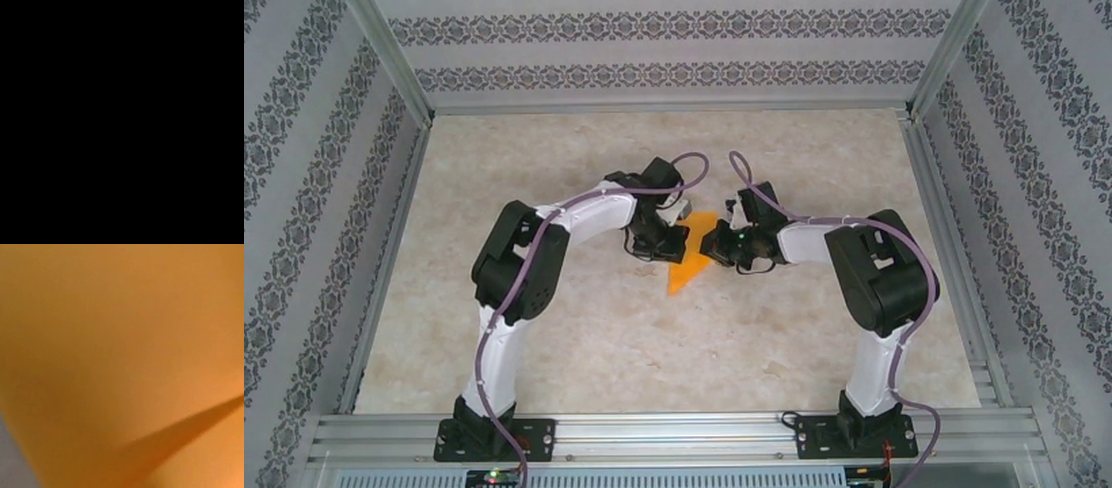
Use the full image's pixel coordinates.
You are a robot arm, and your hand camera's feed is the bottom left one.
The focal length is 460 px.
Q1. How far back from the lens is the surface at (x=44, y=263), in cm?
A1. 8 centimeters

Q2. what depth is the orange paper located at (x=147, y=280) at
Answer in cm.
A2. 9 centimeters

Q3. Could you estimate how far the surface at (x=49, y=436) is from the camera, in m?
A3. 0.09 meters

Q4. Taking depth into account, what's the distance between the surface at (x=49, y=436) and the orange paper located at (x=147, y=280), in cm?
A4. 4 centimeters

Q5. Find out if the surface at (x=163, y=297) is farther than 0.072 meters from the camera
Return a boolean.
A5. true

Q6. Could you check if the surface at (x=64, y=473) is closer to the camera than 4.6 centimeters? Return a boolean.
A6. false

